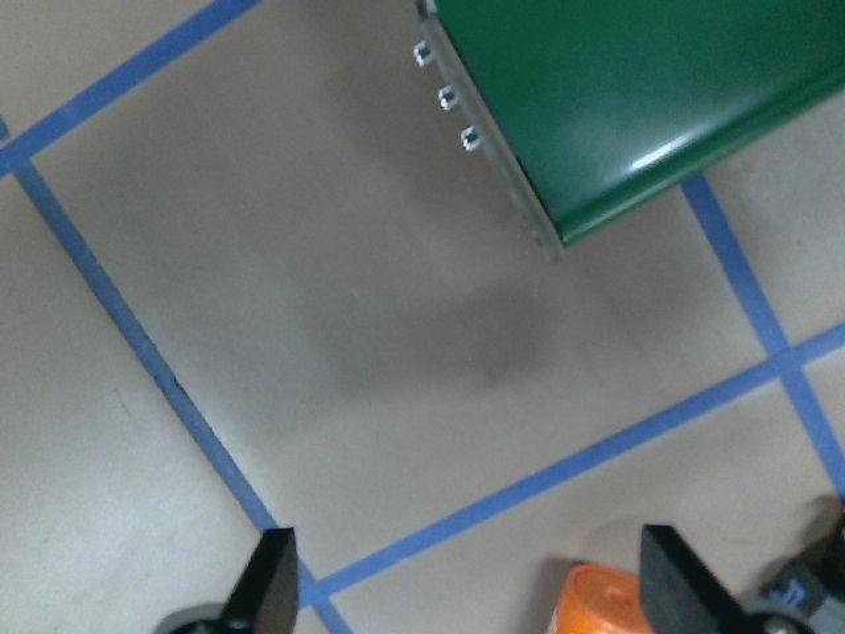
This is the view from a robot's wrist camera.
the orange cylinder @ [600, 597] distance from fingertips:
5 in
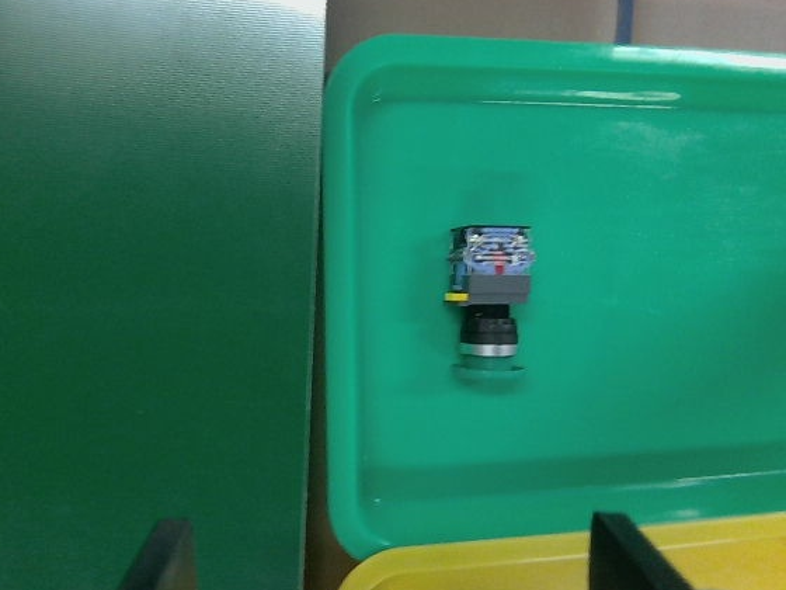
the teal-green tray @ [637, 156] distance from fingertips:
11 in
